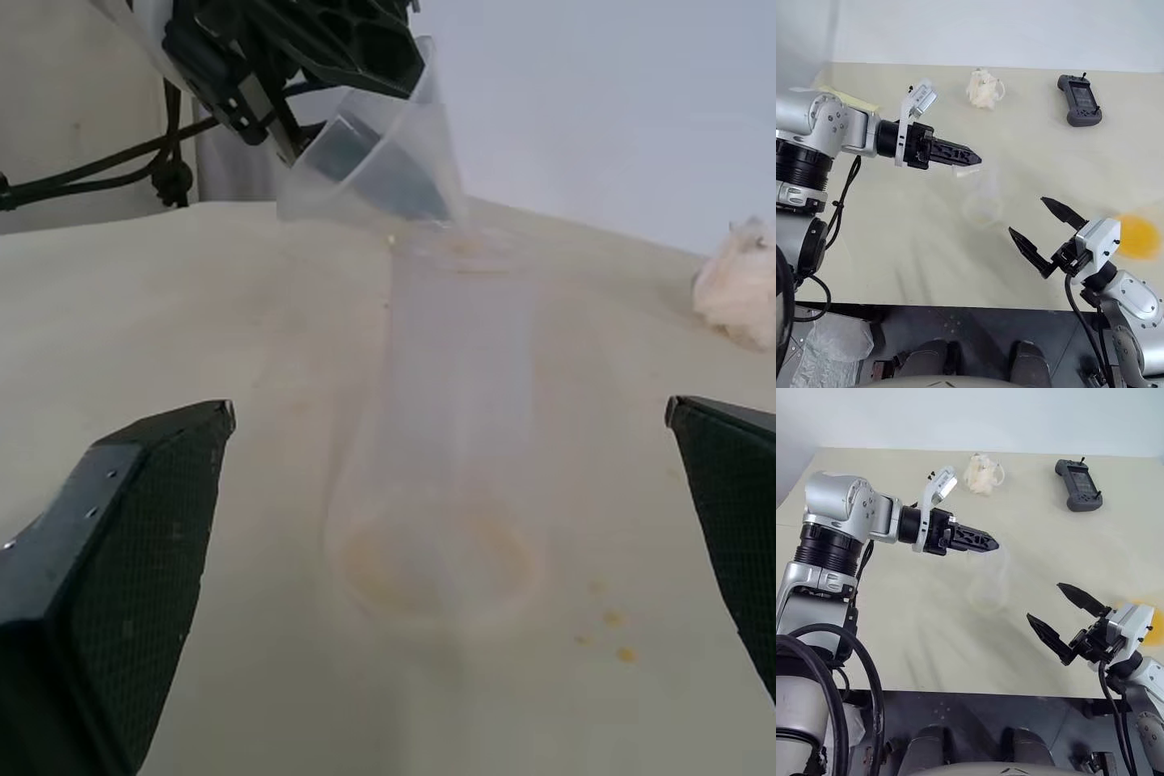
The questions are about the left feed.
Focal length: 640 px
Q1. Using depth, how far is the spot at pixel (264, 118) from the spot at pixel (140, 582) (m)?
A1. Roughly 0.20 meters.

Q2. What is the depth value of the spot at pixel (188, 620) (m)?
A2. Roughly 0.08 meters.

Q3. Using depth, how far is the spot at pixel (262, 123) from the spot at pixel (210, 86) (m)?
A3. Roughly 0.02 meters.

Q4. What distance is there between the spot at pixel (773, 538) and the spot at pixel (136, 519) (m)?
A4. Roughly 0.07 meters.

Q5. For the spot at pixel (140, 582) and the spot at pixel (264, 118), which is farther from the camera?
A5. The spot at pixel (264, 118).

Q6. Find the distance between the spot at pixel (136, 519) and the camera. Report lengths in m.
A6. Roughly 0.07 meters.

